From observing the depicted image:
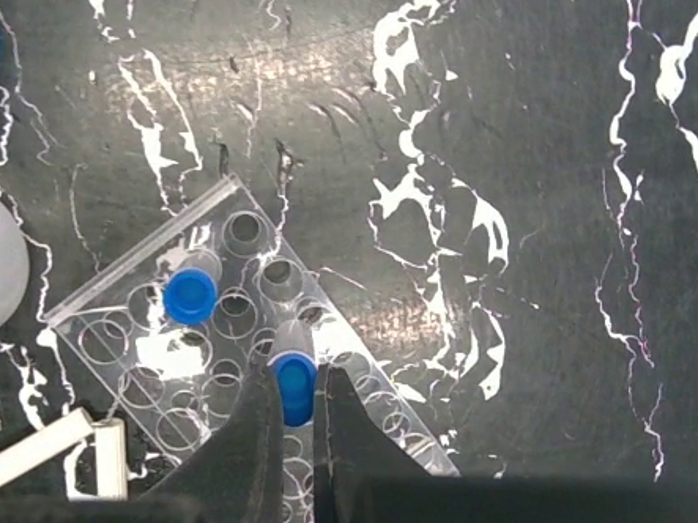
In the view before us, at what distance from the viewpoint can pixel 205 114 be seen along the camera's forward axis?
241 mm

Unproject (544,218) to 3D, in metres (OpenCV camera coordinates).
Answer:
(0.074, -0.016, 0.265)

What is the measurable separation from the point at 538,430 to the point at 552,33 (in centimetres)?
15.3

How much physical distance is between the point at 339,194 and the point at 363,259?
2.6cm

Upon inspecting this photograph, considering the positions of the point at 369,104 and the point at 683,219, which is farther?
the point at 683,219

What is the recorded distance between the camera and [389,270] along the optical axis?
0.849ft

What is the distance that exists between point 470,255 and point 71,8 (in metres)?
0.17

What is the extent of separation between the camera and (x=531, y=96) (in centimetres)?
25.8

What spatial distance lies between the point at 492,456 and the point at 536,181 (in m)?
0.11

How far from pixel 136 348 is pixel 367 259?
92mm

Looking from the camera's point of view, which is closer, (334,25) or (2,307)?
(2,307)

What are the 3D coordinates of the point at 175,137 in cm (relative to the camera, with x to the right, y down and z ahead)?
(-6.1, -4.3, 24.0)

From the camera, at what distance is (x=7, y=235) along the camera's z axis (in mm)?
222

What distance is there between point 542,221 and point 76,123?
17.4 centimetres

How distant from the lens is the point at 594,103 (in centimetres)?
26.2

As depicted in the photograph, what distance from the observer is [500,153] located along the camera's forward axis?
259 mm

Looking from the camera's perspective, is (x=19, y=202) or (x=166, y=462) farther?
(x=166, y=462)

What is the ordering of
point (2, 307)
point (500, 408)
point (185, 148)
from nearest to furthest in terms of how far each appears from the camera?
point (2, 307), point (185, 148), point (500, 408)

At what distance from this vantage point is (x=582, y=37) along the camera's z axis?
258 millimetres

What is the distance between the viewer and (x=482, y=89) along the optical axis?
0.26 m

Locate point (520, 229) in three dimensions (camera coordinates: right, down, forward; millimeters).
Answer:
(65, -12, 265)

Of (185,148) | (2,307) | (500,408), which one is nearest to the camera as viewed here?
(2,307)

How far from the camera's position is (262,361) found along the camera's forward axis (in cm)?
25.4
